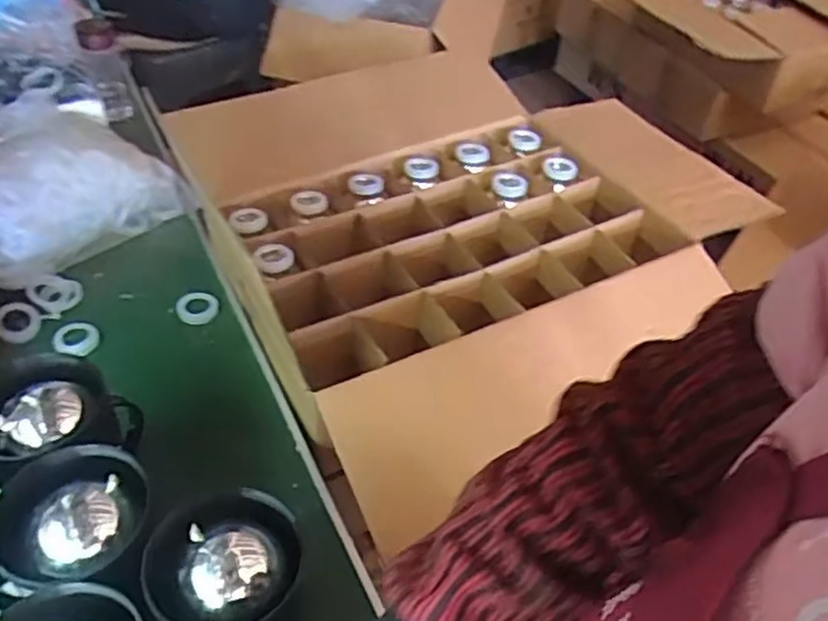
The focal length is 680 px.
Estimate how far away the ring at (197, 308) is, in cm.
97.5
